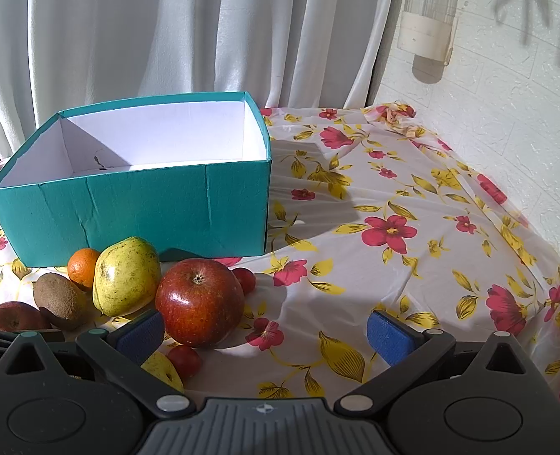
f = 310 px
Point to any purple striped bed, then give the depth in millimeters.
I can't spot any purple striped bed.

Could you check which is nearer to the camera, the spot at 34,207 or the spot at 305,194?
Pretty sure it's the spot at 34,207.

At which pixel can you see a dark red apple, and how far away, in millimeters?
200,301, 210mm

